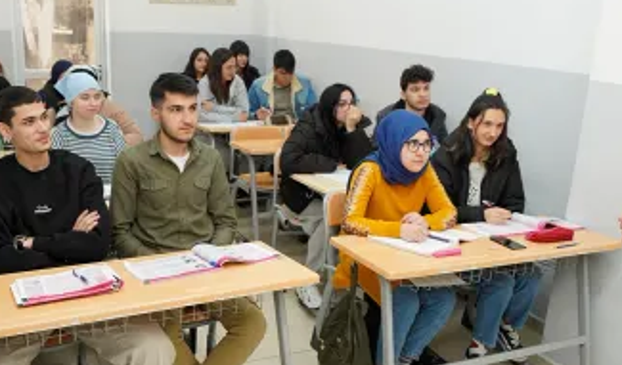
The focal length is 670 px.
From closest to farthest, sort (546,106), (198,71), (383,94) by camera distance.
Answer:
(546,106)
(383,94)
(198,71)

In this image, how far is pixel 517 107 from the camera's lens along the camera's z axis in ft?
12.3

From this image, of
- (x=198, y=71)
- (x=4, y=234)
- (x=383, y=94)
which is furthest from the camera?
(x=198, y=71)

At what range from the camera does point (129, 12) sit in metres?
6.64

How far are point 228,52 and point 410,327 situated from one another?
4.13 meters

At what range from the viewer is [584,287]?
9.39 ft

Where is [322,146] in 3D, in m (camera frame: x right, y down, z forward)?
(0.07, -0.22, 4.19)

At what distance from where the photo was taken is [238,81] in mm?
6288

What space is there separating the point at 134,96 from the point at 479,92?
3977 mm

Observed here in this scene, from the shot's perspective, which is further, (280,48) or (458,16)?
(280,48)

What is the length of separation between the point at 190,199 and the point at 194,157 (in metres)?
0.17

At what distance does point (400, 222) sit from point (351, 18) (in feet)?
9.70

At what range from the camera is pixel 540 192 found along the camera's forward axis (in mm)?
3656

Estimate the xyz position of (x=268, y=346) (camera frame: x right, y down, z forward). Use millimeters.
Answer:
(-212, 833, 3355)

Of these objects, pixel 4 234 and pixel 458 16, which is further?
pixel 458 16

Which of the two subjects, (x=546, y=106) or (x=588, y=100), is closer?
(x=588, y=100)

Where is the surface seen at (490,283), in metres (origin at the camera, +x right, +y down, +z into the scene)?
(0.82, 0.46, 3.04)

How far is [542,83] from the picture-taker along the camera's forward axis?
3586mm

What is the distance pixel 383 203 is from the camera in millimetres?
2933

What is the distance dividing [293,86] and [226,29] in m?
1.59

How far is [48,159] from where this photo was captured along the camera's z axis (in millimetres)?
2499

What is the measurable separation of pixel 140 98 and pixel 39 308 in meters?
5.23

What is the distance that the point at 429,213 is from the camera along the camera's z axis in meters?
3.08
